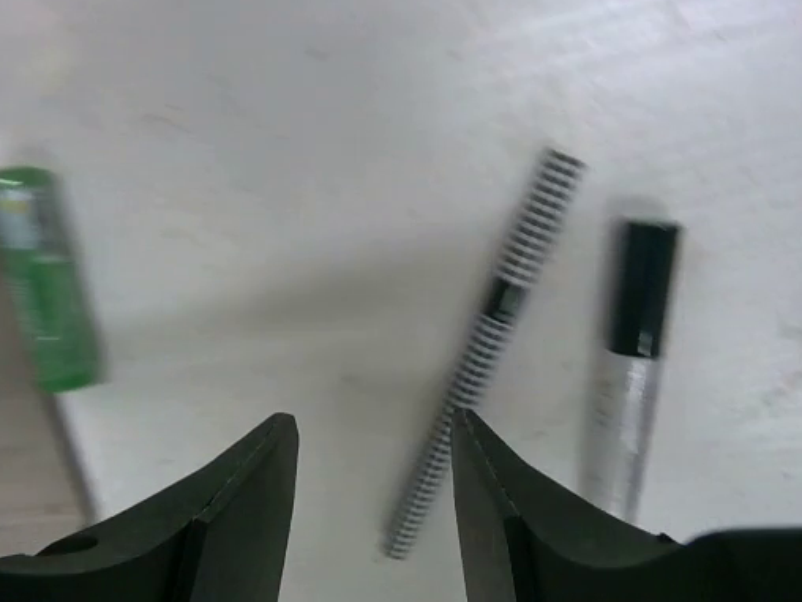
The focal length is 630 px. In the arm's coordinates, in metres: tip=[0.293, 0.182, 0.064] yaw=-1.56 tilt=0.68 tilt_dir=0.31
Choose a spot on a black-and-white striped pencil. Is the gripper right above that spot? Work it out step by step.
Black-and-white striped pencil: at (494, 346)
Spot straight below the gripper: (407, 380)
Error right in the image ≈ 0.025 m
Error up in the image ≈ 0.012 m
Image right, in the arm's axes = (cos(yaw), sin(yaw)) = (cos(-1.56), sin(-1.56)) = (0.011, -1.000)
Image up, in the arm's axes = (-sin(yaw), cos(yaw)) = (1.000, 0.011)
Move = error right × image right + error up × image up = 0.025 × (0.011, -1.000) + 0.012 × (1.000, 0.011) = (0.012, -0.025) m
New position = tip + move = (0.293, 0.182) + (0.012, -0.025) = (0.305, 0.157) m
Distance to move = √(0.012² + (-0.025)²) = 0.028 m
Lined up (within 0.02 m)? 0.028 ≥ 0.02, so no
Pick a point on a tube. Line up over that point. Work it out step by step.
Tube: at (37, 277)
Spot straight below the gripper: (407, 380)
Error right in the image ≈ -0.108 m
Error up in the image ≈ 0.031 m
Image right, in the arm's axes = (cos(yaw), sin(yaw)) = (cos(-1.56), sin(-1.56)) = (0.011, -1.000)
Image up, in the arm's axes = (-sin(yaw), cos(yaw)) = (1.000, 0.011)
Move = error right × image right + error up × image up = -0.108 × (0.011, -1.000) + 0.031 × (1.000, 0.011) = (0.030, 0.108) m
New position = tip + move = (0.293, 0.182) + (0.030, 0.108) = (0.323, 0.290) m
Distance to move = √(0.030² + 0.108²) = 0.112 m
Lined up before the move (within 0.02 m)? 0.112 ≥ 0.02, so no
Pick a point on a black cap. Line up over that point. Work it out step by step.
Black cap: at (644, 289)
Spot straight below the gripper: (407, 380)
Error right in the image ≈ 0.062 m
Error up in the image ≈ 0.029 m
Image right, in the arm's axes = (cos(yaw), sin(yaw)) = (cos(-1.56), sin(-1.56)) = (0.011, -1.000)
Image up, in the arm's axes = (-sin(yaw), cos(yaw)) = (1.000, 0.011)
Move = error right × image right + error up × image up = 0.062 × (0.011, -1.000) + 0.029 × (1.000, 0.011) = (0.030, -0.062) m
New position = tip + move = (0.293, 0.182) + (0.030, -0.062) = (0.323, 0.120) m
Distance to move = √(0.030² + (-0.062)²) = 0.069 m
Lined up before the move (within 0.02 m)? 0.069 ≥ 0.02, so no
